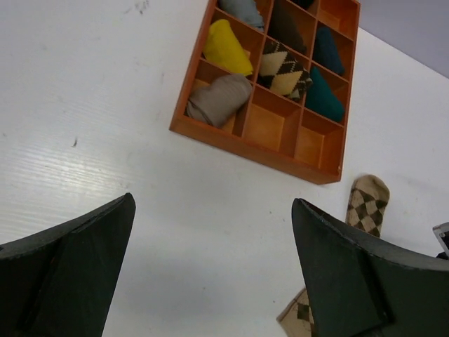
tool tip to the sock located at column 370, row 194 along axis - 7.7 inches
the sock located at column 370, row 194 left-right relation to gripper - right
